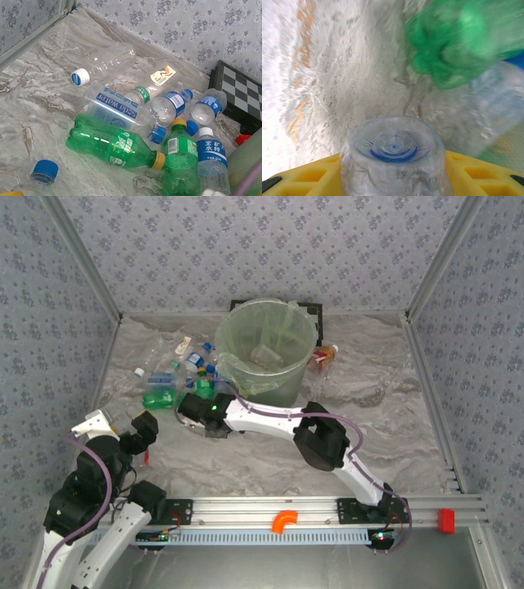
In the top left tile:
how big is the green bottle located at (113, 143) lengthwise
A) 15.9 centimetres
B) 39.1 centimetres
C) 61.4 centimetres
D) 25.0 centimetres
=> A)
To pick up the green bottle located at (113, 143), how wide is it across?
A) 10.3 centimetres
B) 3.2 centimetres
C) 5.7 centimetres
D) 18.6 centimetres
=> C)
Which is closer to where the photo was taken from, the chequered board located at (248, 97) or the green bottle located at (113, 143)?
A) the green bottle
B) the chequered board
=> A)
